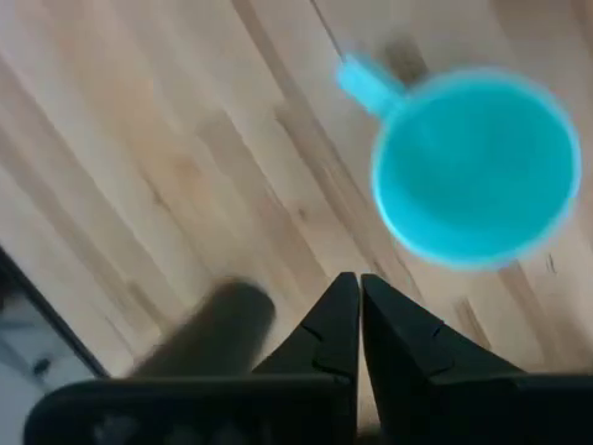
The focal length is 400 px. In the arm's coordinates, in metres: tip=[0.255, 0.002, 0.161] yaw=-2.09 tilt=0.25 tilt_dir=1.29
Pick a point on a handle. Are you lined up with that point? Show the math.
Handle: pixel (365, 79)
Spot straight below the gripper: (411, 146)
Gap right in the picture ≈ -0.032 m
Gap up in the picture ≈ 0.042 m
Picture right, in the arm's axes = (cos(yaw), sin(yaw)) = (cos(-2.09), sin(-2.09)) = (-0.496, -0.868)
Picture up, in the arm's axes = (-sin(yaw), cos(yaw)) = (0.868, -0.496)
Move = gap right × picture right + gap up × picture up = -0.032 × (-0.496, -0.868) + 0.042 × (0.868, -0.496) = (0.052, 0.007) m
Target = tip + move = (0.255, 0.002) + (0.052, 0.007) = (0.307, 0.009) m
Length of the move = √(0.052² + 0.007²) = 0.052 m
Lined up (within 0.02 m)? 0.052 ≥ 0.02, so no
